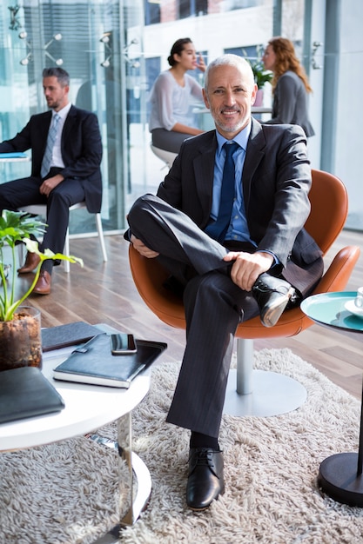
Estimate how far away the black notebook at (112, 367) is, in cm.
149.8
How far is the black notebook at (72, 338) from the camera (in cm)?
172.7
